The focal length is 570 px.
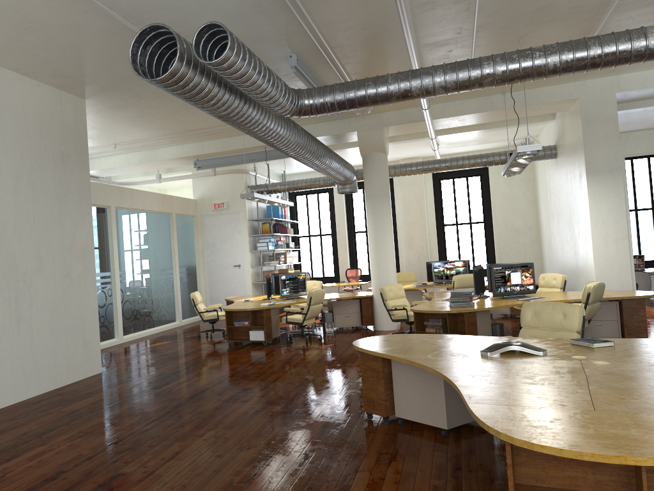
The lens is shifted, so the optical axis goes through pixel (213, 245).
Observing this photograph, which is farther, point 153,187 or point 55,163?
point 153,187

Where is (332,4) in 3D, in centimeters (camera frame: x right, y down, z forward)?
(133, -269, 634)

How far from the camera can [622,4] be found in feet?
22.5

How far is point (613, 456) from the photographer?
2388 mm

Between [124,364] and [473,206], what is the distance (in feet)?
64.4

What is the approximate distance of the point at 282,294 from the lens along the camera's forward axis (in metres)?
12.0

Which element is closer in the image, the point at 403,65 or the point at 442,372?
the point at 442,372

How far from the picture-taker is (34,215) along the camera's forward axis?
312 inches

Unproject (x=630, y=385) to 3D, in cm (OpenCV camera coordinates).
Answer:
(254, 86, 346)

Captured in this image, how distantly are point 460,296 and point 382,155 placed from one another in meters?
4.29

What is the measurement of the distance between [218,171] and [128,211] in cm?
334

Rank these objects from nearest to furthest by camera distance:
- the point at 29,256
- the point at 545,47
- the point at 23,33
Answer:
1. the point at 545,47
2. the point at 23,33
3. the point at 29,256

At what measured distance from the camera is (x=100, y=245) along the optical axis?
39.9 ft

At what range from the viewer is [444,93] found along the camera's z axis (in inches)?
251

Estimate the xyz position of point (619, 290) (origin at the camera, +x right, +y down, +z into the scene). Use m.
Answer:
(7.08, 0.79, 9.89)

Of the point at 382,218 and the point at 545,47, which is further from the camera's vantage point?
the point at 382,218

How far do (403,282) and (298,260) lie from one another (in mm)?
4619

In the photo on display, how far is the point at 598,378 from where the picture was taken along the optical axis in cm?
368

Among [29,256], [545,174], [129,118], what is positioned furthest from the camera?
[545,174]

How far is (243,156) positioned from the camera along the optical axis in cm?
1315

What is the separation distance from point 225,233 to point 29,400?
960 cm

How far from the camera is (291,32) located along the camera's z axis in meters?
7.06

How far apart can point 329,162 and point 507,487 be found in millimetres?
7940
